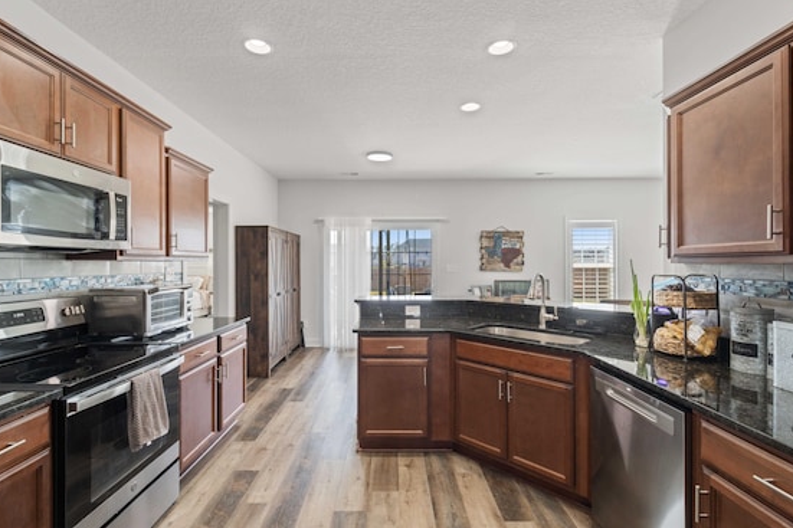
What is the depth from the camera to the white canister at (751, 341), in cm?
170.7
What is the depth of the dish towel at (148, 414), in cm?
191.5
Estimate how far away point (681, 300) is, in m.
1.961
